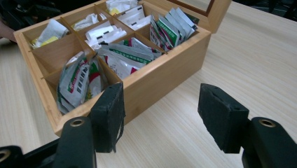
The camera's distance to the surface at x=121, y=17 comes out to 28 centimeters.
The camera's distance to the surface at x=38, y=54 comes out to 23 centimeters.
The camera's distance to the tea sachet near x=76, y=84 comes out to 18 centimeters.
The camera's distance to the surface at x=249, y=40 comes out to 32 centimeters.
